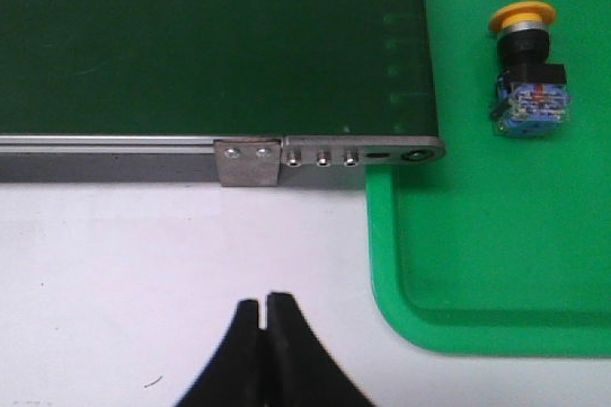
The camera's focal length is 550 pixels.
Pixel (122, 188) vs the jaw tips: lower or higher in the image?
higher
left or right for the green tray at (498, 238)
right
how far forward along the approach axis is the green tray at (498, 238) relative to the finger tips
approximately 7.7 inches
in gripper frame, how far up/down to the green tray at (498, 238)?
down 2.7 inches
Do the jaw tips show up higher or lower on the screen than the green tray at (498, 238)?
lower
